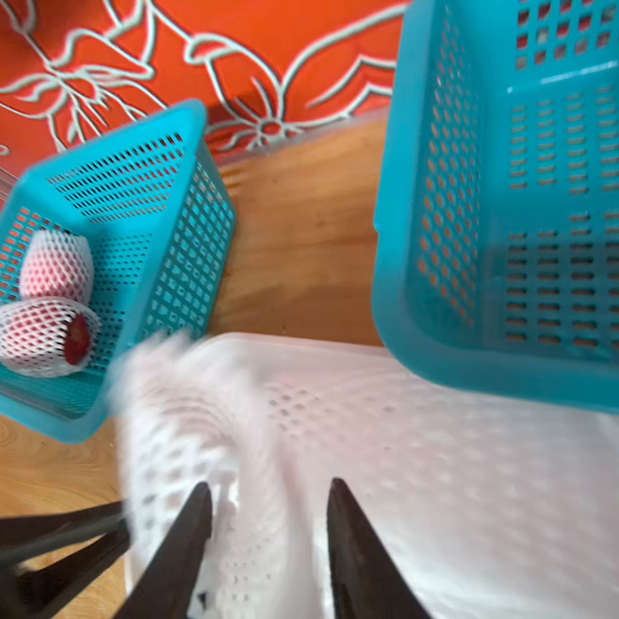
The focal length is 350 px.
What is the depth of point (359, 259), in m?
0.283
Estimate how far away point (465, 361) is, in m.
0.121
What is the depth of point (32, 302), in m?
0.379
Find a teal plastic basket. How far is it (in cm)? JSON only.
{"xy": [135, 192], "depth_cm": 41.1}
